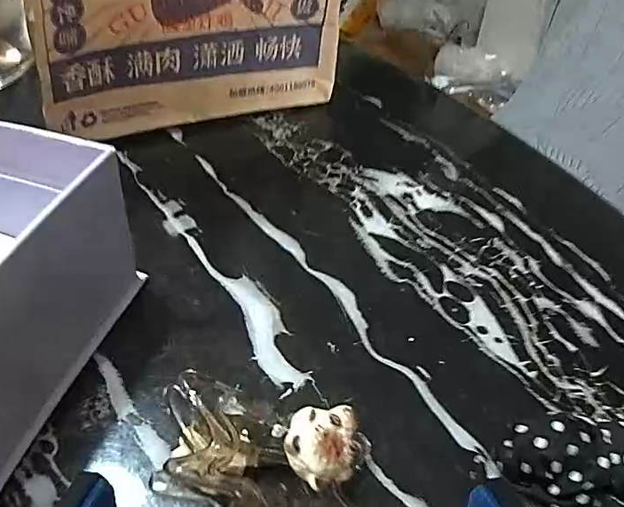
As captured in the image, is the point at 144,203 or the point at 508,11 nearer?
the point at 144,203

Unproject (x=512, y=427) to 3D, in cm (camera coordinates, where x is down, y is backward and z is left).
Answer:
(5.6, -16.5, -6.7)

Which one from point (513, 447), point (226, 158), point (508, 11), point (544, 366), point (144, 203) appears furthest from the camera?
point (508, 11)

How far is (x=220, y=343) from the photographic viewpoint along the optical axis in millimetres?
178

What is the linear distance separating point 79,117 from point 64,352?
0.438 ft

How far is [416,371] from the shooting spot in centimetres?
17.8

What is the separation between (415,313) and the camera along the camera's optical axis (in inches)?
7.74

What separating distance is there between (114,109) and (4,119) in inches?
3.60

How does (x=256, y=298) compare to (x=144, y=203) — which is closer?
(x=256, y=298)

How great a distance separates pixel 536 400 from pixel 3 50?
36.8 centimetres

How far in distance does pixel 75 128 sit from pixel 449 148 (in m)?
0.191

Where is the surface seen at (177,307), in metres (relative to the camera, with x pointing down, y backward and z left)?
(0.019, -0.187, 0.047)

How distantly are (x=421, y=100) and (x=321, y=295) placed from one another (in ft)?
0.589

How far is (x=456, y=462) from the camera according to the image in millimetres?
154

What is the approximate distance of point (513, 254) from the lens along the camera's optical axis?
228 millimetres

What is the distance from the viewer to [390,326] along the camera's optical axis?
0.191 metres

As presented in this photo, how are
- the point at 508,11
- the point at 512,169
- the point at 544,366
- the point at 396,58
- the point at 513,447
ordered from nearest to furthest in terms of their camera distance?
the point at 513,447 < the point at 544,366 < the point at 512,169 < the point at 508,11 < the point at 396,58

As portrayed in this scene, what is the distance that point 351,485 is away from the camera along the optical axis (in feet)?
0.480

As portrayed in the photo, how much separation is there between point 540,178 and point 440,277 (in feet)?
0.367

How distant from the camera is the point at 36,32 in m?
0.203

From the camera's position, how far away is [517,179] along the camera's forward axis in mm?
273

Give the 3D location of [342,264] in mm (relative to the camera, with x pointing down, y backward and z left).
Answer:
(4, -211, -12)
